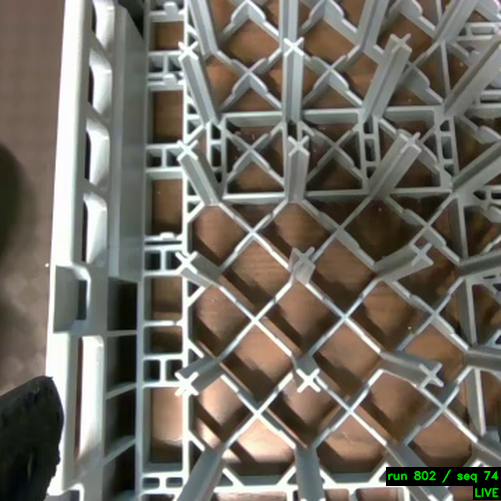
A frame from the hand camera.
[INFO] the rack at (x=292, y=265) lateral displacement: right 1.0 cm
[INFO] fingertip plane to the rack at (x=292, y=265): 17.1 cm
